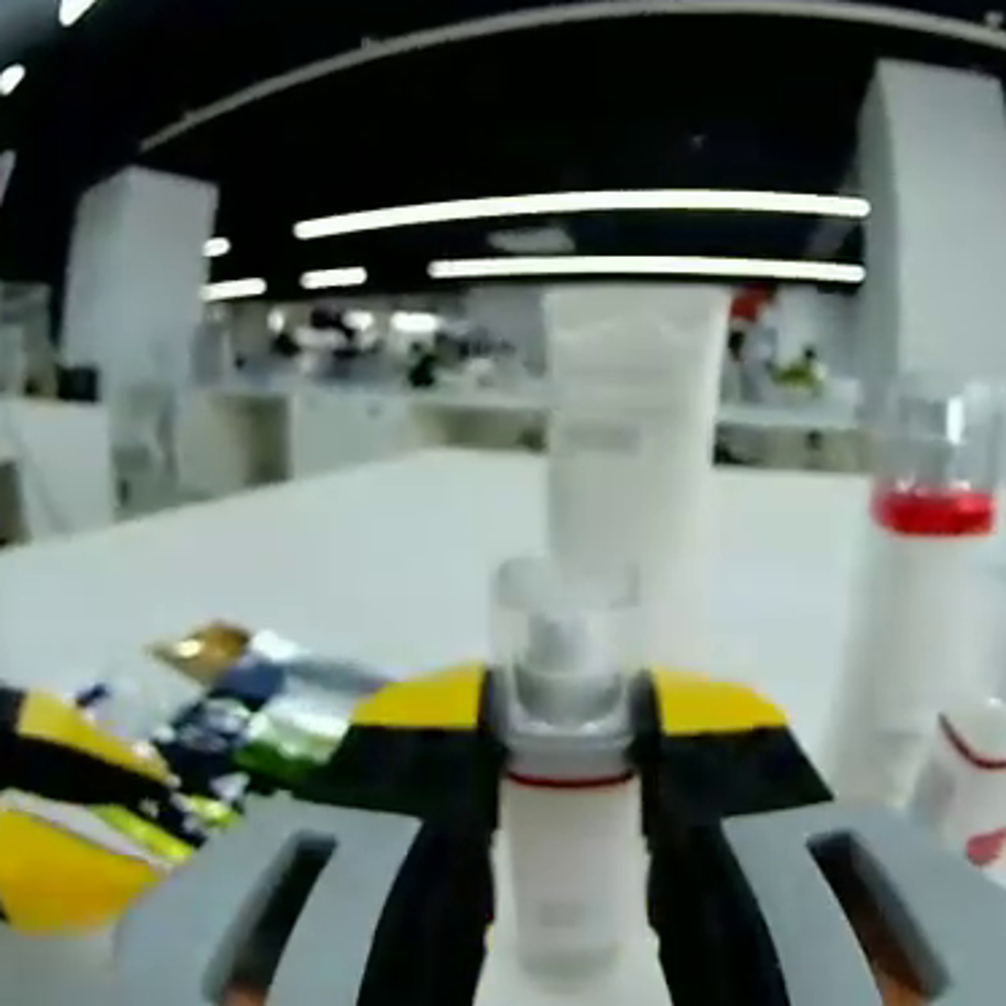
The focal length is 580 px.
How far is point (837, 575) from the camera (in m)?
0.44
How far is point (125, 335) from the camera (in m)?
3.17
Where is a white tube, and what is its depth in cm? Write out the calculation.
Position in the image: (637, 354)
Opposite edges: (548, 476), (707, 476)
Apparent size = 707 - 548 = 159 px
Real size: about 4.9 cm
Distance = focal length * real size / apparent size = 580 * 4.9 / 159 = 17.9 cm
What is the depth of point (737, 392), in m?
3.43
